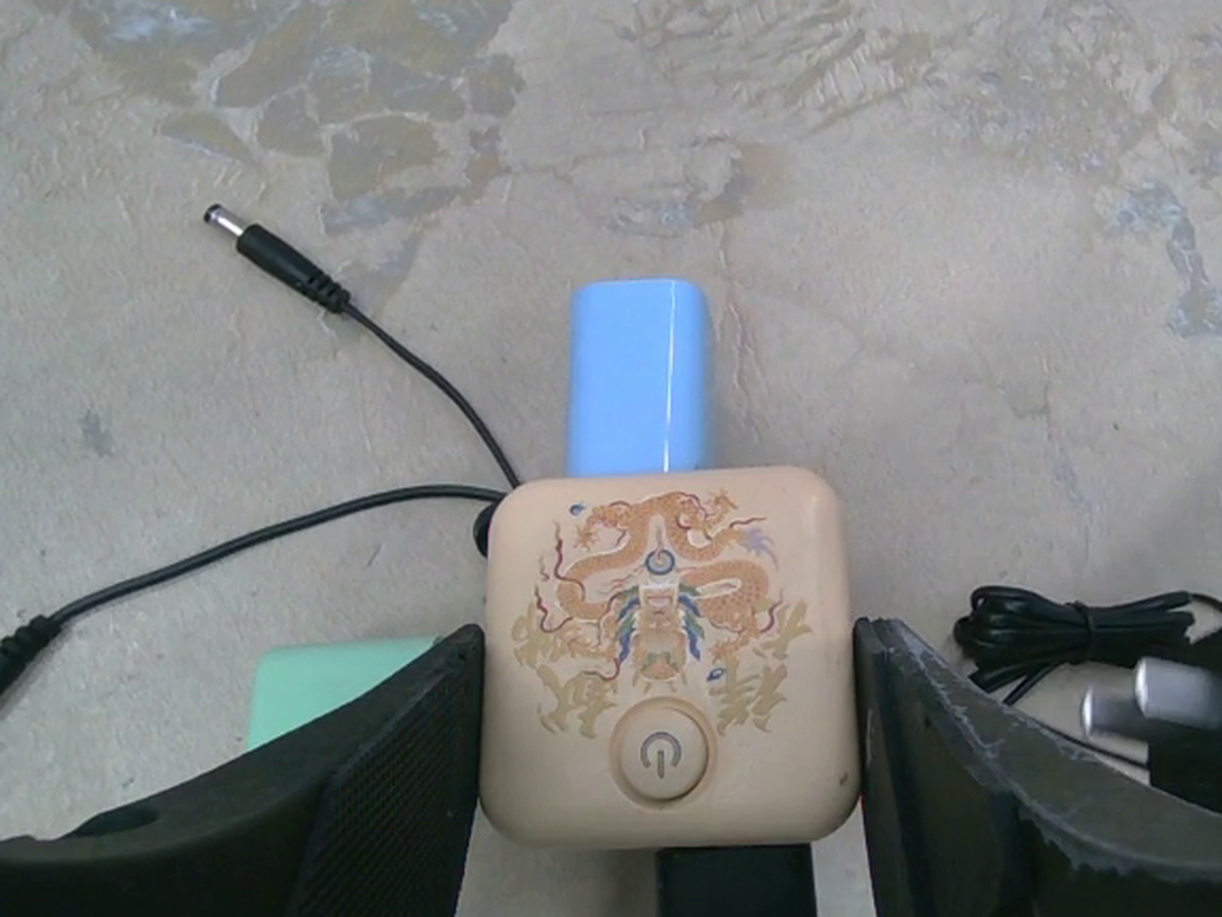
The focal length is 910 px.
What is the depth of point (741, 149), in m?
0.255
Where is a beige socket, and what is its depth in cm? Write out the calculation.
Pixel: (667, 610)
Edge pixels: (660, 475), (672, 844)
Size in pixels = sqrt((672 - 660)^2 + (844 - 475)^2) = 369 px
Physical size: about 5.4 cm
Distance from the camera = focal length * physical size / size in pixels = 910 * 5.4 / 369 = 13.3 cm
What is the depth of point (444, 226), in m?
0.226
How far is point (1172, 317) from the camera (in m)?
0.278
